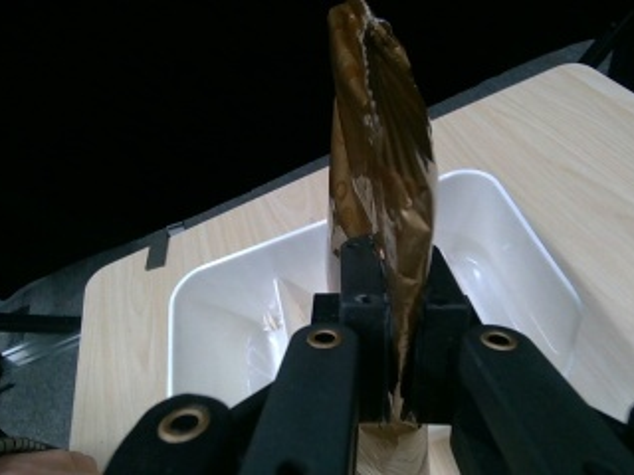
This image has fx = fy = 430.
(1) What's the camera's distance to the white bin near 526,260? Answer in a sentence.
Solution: The white bin near 526,260 is at a depth of 0.265 m.
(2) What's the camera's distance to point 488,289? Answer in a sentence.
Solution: Point 488,289 is at a depth of 0.326 m.
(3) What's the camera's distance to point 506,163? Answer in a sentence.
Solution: Point 506,163 is at a depth of 0.407 m.
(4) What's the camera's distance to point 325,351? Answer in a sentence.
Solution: Point 325,351 is at a depth of 0.068 m.
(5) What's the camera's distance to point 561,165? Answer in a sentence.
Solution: Point 561,165 is at a depth of 0.384 m.
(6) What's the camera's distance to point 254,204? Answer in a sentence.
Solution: Point 254,204 is at a depth of 0.479 m.
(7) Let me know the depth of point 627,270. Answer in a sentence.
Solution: The distance between the lens and point 627,270 is 0.306 m.
